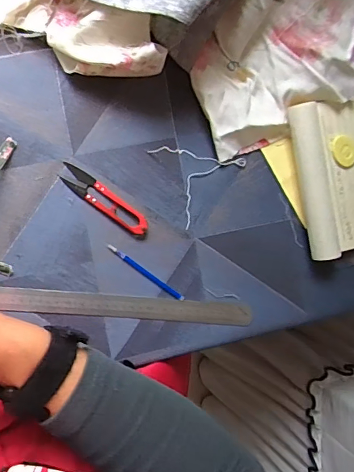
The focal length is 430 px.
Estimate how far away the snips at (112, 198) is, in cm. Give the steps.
Opposite edges: (64, 165), (148, 226)
True span parallel to the image plane ≈ 12.0 cm
Span in pixels = sqrt((148 - 64)^2 + (226 - 165)^2) = 104 px
Distance = focal length * true span / span in pixels = 430 * 12.0 / 104 = 49.6 cm
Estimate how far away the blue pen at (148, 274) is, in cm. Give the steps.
Opposite edges: (107, 245), (182, 300)
True span parallel to the image plane ≈ 11.2 cm
Span in pixels = sqrt((182 - 107)^2 + (300 - 245)^2) = 93 px
Distance = focal length * true span / span in pixels = 430 * 11.2 / 93 = 51.8 cm
